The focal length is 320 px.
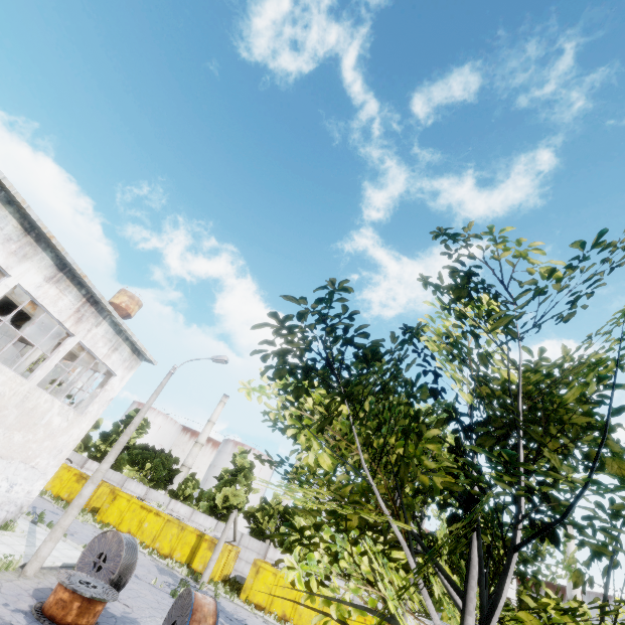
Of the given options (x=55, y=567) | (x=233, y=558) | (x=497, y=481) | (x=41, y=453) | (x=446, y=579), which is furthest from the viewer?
(x=233, y=558)

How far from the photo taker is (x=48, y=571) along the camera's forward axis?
41.5 feet

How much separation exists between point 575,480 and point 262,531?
4154 cm

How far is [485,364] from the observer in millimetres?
2940

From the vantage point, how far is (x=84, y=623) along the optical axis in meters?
9.40

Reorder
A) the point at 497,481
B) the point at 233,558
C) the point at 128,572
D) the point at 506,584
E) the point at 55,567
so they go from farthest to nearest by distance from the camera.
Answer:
the point at 233,558 → the point at 55,567 → the point at 128,572 → the point at 506,584 → the point at 497,481

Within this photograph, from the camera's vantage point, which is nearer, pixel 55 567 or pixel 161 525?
pixel 55 567

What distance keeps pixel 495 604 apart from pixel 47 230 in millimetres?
16966

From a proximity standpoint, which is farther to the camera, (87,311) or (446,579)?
(87,311)

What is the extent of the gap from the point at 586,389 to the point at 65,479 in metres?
38.7

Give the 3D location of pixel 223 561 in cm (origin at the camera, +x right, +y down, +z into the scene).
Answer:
(-709, 1996, 2577)

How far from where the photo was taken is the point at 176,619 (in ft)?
29.8

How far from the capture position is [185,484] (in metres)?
44.5

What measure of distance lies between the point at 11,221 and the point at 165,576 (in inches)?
854

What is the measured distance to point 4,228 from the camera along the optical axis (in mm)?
11889

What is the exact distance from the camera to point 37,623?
8.82m

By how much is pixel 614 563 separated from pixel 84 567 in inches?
648

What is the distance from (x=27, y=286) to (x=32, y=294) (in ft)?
1.34

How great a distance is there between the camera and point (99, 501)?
99.9 ft

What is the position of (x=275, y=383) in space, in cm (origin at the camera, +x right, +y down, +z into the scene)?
(-44, 85, 380)

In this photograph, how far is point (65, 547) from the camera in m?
16.7

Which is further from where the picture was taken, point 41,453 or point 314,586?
point 41,453

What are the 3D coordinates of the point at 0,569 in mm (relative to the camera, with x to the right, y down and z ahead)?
(-10457, 8617, 10721)
